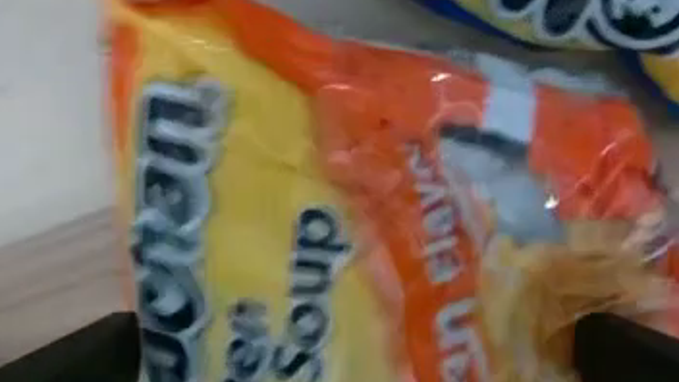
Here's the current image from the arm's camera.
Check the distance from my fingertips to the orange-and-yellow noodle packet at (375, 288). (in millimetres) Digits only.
16
